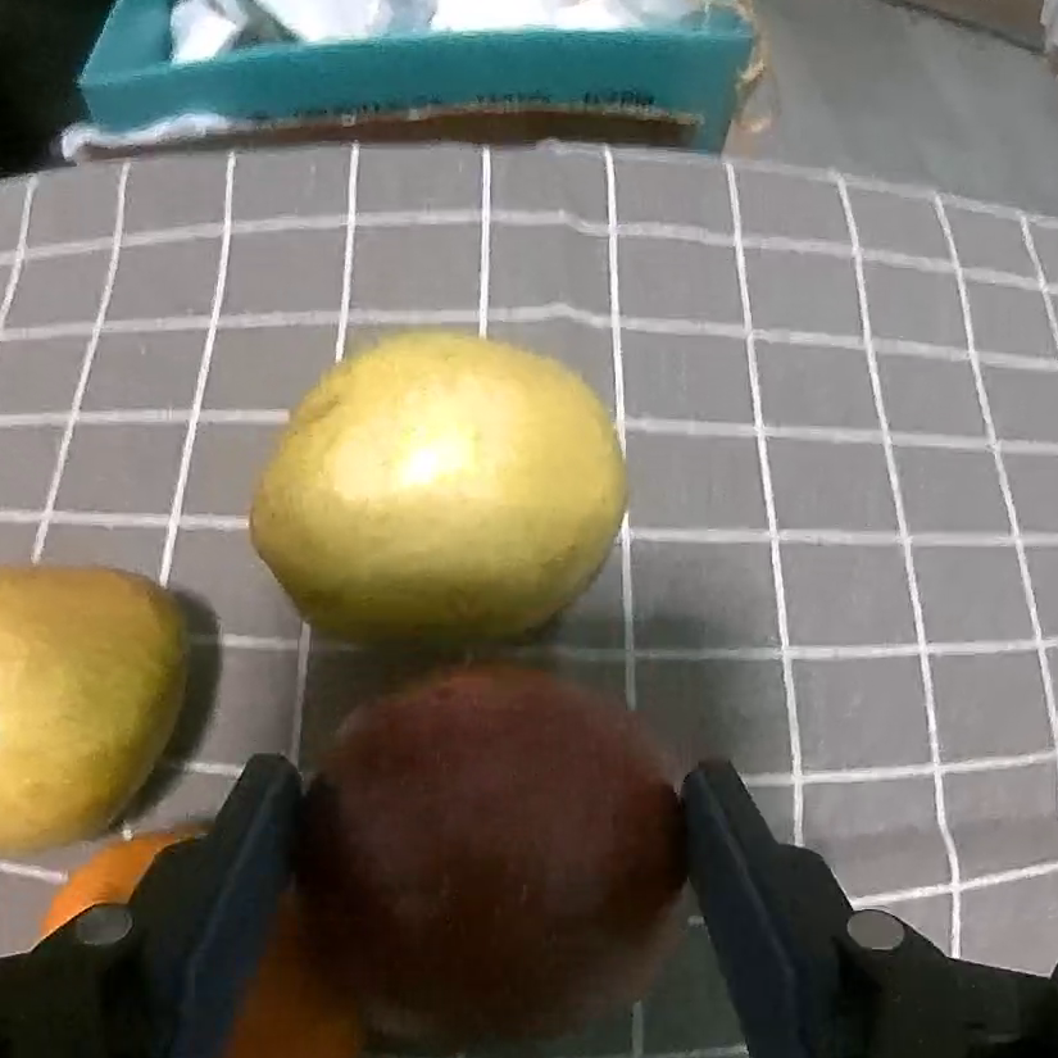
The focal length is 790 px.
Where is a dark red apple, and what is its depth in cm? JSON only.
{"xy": [491, 866], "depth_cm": 8.8}
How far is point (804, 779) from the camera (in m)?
0.177
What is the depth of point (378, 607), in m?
0.151
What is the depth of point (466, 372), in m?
0.149
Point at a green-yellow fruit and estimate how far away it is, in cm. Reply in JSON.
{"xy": [441, 490], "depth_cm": 14.4}
